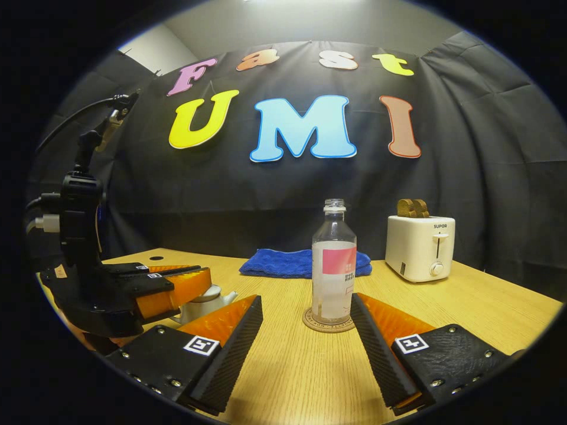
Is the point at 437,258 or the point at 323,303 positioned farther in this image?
the point at 437,258

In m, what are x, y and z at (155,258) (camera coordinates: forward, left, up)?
(0.590, 0.503, -0.195)

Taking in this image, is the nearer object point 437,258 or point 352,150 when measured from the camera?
point 437,258

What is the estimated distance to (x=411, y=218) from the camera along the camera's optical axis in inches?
14.61

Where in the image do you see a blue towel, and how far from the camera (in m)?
[304,263], 0.506 m

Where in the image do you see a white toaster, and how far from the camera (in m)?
(421, 248), 0.318 m

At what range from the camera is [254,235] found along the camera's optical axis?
643 millimetres

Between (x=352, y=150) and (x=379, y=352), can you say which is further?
(x=352, y=150)

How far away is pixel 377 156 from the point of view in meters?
0.56

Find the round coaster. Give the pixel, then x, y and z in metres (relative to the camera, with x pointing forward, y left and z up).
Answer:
[328,324], at (0.229, -0.061, -0.189)

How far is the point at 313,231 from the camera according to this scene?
1.977 ft

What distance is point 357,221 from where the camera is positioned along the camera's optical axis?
1.897 feet

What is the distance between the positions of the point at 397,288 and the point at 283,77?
94.3 centimetres

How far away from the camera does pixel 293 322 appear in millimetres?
252

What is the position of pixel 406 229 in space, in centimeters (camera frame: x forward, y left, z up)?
(37.2, -28.4, -4.4)

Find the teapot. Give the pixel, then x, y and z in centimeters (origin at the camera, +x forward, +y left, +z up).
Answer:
(204, 302), at (19.5, 10.2, -12.4)

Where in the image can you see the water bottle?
[333, 265]

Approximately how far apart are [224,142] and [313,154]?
0.34 m

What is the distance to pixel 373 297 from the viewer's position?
310mm

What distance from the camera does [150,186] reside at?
71.1 centimetres

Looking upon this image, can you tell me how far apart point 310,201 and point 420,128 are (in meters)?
0.56

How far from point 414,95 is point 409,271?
81.0 centimetres
